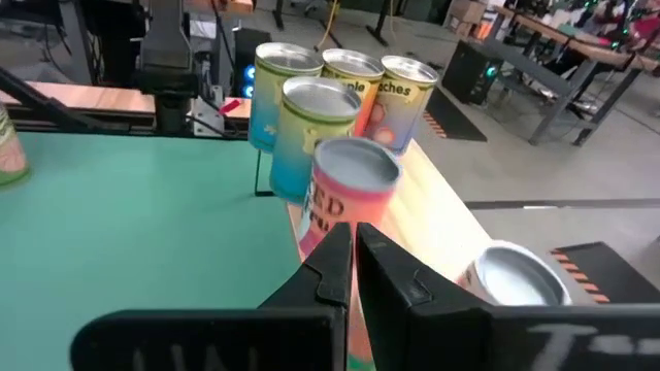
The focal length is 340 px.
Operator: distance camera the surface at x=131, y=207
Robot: 44.8 cm
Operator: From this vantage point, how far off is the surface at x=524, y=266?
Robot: 23.7 cm
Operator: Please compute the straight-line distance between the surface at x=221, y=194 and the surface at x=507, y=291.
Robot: 40.3 cm
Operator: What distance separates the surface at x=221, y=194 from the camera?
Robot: 50.4 cm
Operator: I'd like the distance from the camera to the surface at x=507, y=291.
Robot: 21.9 cm
